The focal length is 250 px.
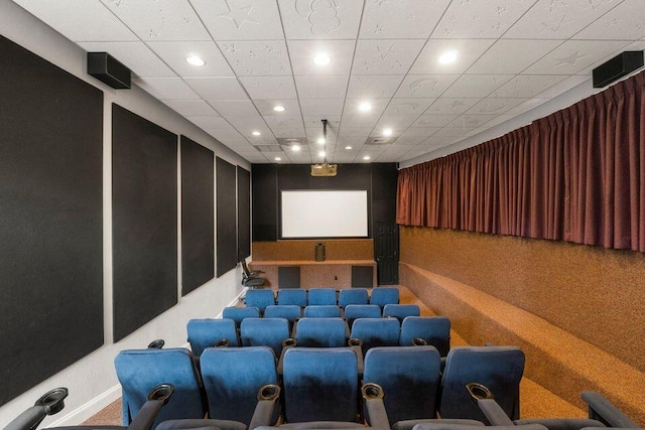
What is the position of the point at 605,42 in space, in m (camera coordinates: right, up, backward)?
(2.38, 1.45, -2.12)

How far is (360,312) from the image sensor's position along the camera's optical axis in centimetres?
341

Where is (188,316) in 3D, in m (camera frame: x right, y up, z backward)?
(-2.18, -1.66, -4.12)

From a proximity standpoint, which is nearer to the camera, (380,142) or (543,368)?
(543,368)

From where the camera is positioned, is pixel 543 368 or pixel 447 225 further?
pixel 447 225

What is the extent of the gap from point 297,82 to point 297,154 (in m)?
3.65

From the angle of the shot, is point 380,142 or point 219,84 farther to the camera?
point 380,142

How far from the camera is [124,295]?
2740 millimetres

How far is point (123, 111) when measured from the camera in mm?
2746

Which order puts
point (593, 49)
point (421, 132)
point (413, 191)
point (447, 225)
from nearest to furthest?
point (593, 49), point (421, 132), point (447, 225), point (413, 191)

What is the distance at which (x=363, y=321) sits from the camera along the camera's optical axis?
2684mm

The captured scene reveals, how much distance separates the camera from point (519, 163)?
12.1 ft

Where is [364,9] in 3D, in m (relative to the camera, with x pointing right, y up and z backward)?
(0.29, 1.45, -1.78)

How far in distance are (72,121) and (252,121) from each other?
2.13 meters

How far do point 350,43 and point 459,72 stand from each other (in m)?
1.24

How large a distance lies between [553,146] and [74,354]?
218 inches

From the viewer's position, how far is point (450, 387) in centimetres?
186

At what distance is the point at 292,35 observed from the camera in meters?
2.03

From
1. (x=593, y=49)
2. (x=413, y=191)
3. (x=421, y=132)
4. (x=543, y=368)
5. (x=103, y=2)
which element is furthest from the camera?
(x=413, y=191)

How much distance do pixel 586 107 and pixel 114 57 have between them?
190 inches

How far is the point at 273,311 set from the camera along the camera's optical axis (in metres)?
3.41

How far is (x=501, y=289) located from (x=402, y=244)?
3.57m

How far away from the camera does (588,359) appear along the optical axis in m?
2.44
